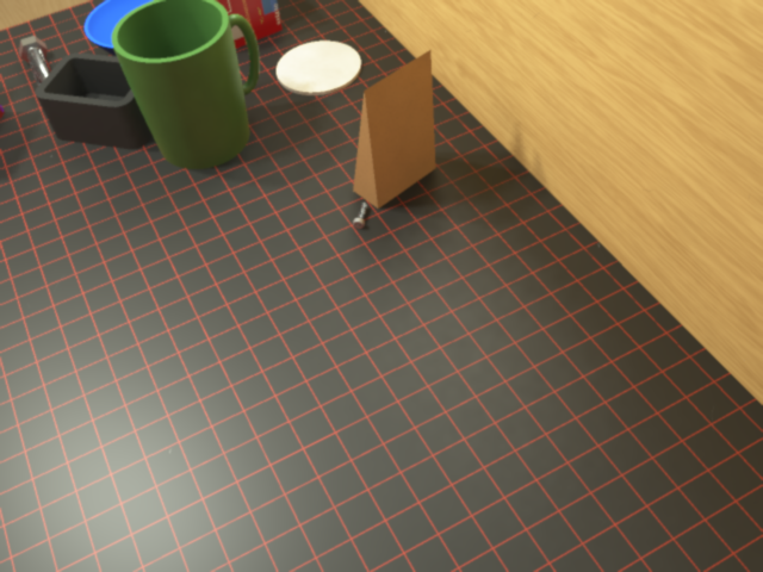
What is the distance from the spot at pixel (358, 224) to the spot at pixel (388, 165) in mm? Approximately 56 millimeters.
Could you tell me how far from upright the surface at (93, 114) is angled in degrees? Approximately 0°.
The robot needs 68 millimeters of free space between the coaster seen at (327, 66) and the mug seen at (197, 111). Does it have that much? No.
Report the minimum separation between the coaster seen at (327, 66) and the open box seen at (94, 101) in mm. Approximately 113 millimeters.
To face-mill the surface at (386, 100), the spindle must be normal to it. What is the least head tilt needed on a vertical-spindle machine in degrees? Approximately 90°.
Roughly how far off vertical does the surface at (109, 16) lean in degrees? Approximately 32°.
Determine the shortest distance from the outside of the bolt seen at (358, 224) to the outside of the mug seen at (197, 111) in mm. Approximately 142 millimeters.
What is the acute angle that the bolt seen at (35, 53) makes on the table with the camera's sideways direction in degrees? Approximately 64°.
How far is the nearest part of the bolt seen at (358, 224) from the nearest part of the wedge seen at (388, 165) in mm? Approximately 6 millimeters.
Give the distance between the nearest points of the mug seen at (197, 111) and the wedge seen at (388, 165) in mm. Approximately 123 millimeters.
